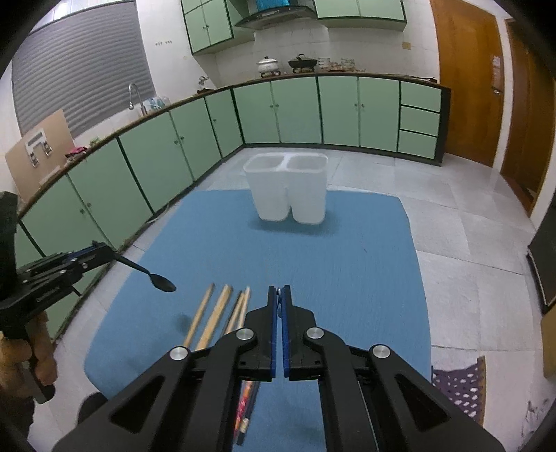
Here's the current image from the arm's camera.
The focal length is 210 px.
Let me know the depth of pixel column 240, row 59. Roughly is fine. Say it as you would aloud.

one hundred ninety-nine centimetres

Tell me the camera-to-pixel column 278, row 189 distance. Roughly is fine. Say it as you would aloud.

thirty-nine centimetres

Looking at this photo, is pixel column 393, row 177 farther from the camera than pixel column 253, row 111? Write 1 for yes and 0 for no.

0

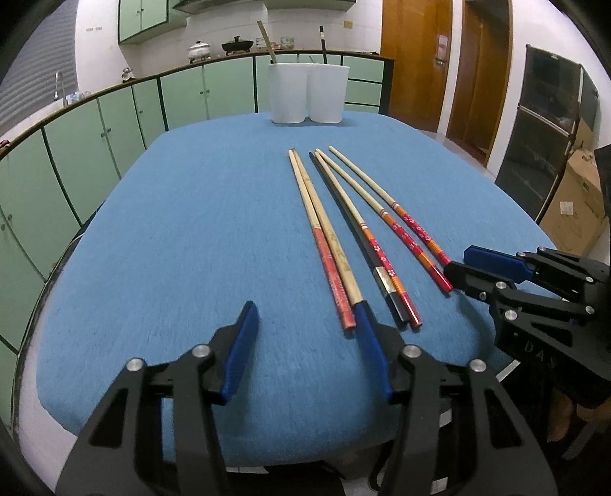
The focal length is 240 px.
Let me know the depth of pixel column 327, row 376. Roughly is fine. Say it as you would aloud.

ten centimetres

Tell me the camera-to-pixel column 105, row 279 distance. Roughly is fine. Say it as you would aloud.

fourteen centimetres

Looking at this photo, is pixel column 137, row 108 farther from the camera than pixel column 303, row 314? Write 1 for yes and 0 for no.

1

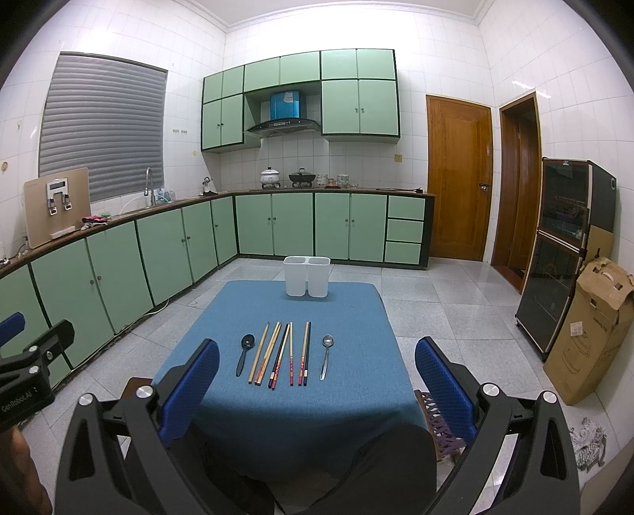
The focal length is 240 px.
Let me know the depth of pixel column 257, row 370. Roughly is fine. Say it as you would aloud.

fifty centimetres

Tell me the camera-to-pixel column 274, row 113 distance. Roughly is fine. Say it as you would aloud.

two hundred thirty-four centimetres

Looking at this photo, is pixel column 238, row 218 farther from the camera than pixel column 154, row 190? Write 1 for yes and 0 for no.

1

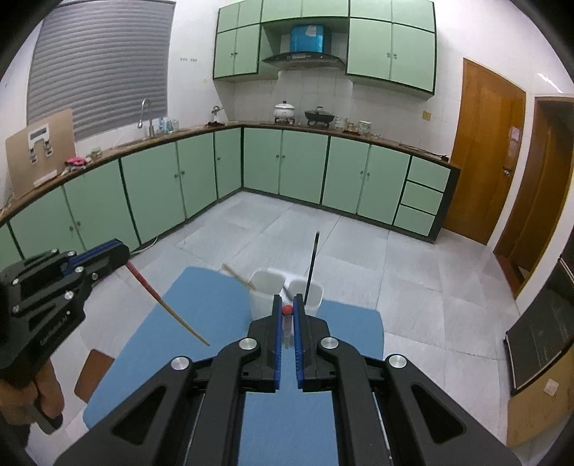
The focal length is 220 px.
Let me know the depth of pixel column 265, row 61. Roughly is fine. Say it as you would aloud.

one hundred sixty-four centimetres

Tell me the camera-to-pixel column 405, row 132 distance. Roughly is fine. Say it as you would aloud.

one hundred eighty-four centimetres

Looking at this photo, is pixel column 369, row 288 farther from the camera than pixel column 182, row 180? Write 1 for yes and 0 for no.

0

